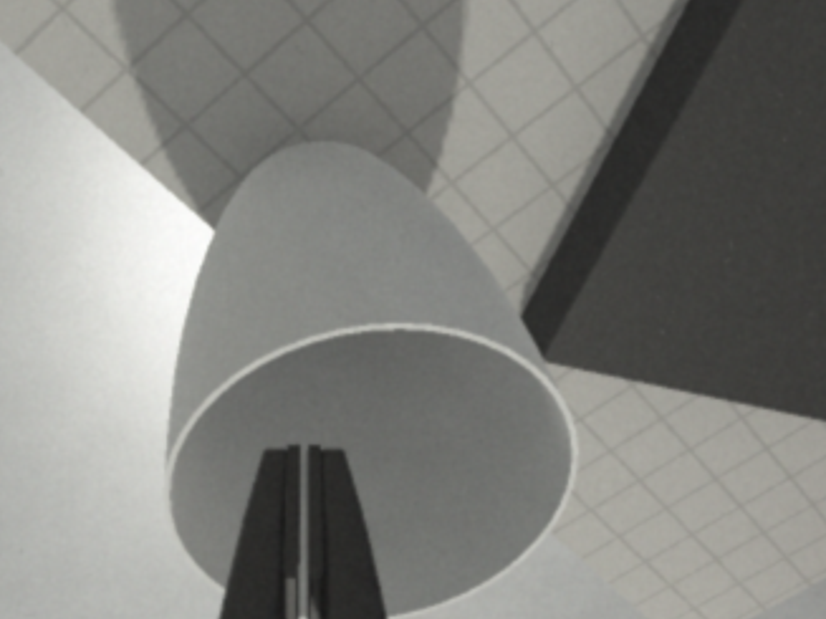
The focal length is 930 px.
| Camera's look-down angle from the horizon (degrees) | 53 |
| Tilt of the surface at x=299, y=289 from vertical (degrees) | 2 |
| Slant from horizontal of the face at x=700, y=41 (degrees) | 89 |
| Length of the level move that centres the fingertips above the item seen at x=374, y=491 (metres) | 0.031 |
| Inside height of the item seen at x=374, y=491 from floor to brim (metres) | 0.095 |
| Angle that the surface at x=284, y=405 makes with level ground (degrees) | 80 |
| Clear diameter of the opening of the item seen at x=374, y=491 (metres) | 0.073 |
